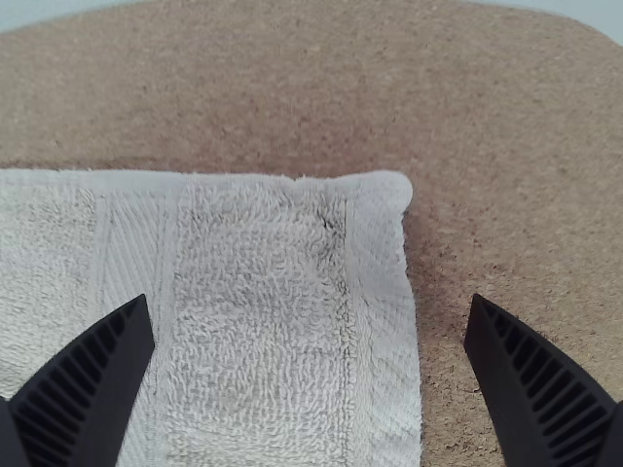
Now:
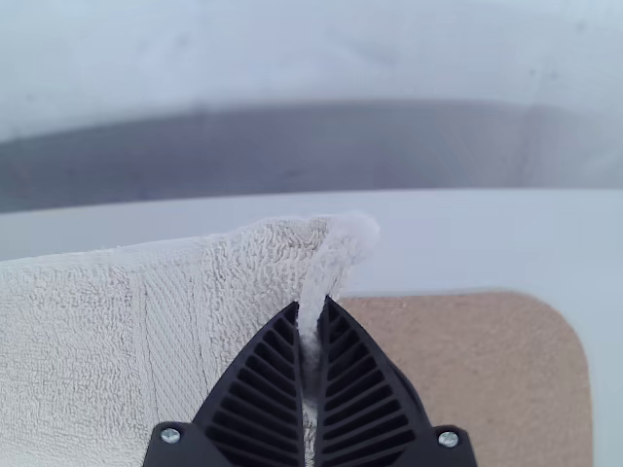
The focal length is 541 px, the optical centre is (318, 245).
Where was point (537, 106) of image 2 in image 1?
out of view
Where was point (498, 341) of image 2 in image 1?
[563, 73]
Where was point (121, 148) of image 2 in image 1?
out of view
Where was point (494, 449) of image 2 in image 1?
[564, 225]
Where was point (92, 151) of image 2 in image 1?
out of view
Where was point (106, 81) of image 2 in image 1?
out of view
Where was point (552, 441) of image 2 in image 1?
out of view
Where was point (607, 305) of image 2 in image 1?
out of view
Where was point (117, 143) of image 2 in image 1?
out of view
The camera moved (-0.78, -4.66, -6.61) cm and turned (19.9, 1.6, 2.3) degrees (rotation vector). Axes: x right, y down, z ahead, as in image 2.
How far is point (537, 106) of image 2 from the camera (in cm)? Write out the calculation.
Match in image 1: out of view, so can't triangulate
Depth ≈ 55.6 cm
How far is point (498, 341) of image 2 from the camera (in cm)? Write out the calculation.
Match in image 1: (563, 73)
Lens distortion: too large to triangulate
Depth ≈ 22.2 cm
